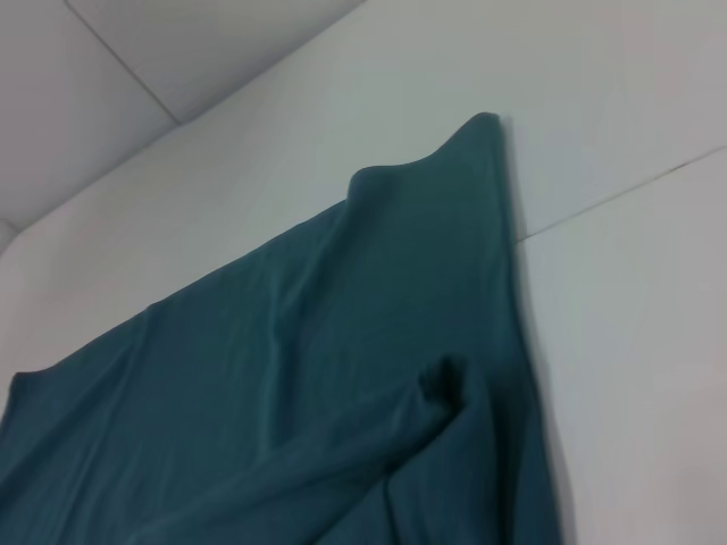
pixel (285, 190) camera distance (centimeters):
62.3
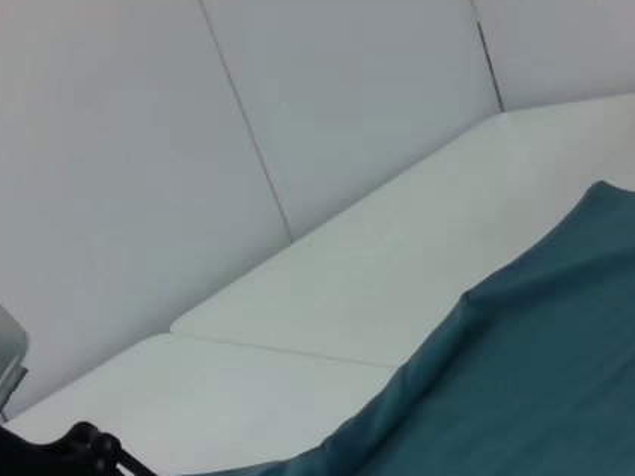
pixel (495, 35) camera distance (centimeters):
122.4
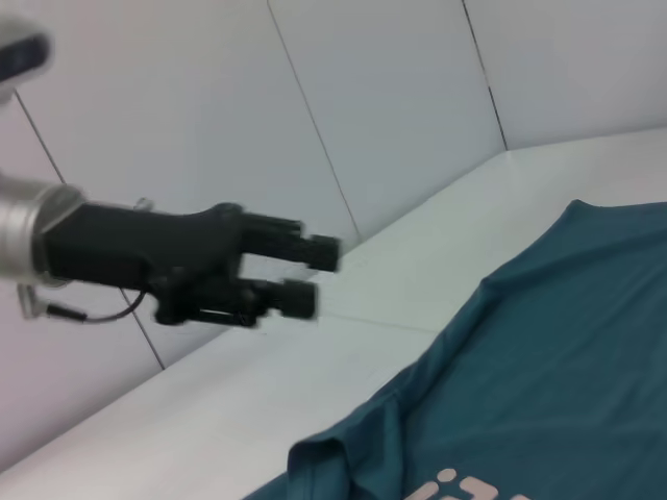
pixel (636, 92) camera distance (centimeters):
100.4
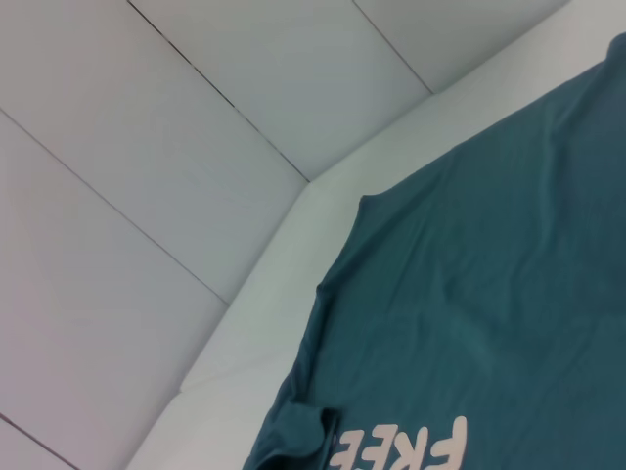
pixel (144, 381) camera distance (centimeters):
101.1
